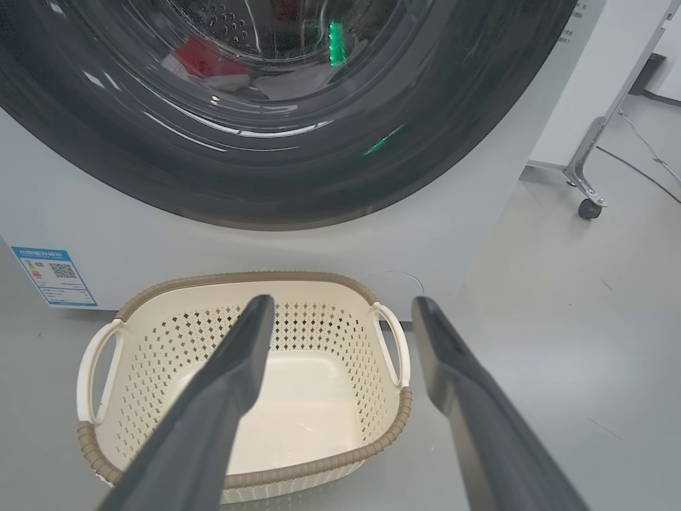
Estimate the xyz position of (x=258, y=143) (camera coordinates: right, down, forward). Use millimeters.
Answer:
(-73, -100, 317)

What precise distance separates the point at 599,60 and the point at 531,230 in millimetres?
435

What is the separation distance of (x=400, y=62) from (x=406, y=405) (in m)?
0.301

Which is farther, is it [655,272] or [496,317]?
[655,272]

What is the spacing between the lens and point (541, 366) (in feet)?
1.764

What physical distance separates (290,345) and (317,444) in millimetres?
132

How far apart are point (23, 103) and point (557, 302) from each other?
0.802 m

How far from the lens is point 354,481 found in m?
0.377

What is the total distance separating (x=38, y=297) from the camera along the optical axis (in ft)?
1.682

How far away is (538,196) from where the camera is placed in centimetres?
98.9

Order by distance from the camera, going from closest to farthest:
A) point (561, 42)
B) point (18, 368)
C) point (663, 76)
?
point (561, 42) < point (18, 368) < point (663, 76)

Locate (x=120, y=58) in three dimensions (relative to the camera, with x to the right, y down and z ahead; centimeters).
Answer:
(-17.8, -16.0, 28.7)

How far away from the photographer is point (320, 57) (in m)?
0.343

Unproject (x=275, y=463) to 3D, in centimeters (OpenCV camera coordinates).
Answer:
(-7.2, 23.2, 37.6)

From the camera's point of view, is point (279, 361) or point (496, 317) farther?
point (496, 317)

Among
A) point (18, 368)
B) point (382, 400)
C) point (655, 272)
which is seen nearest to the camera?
point (382, 400)

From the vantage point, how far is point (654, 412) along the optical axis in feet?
1.629

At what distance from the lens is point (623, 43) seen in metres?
0.790

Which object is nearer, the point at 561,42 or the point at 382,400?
the point at 561,42

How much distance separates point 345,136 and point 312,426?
33.3 cm

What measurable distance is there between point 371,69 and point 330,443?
40.1 centimetres

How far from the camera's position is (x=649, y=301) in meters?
0.704

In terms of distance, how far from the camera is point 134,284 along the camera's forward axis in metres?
0.450
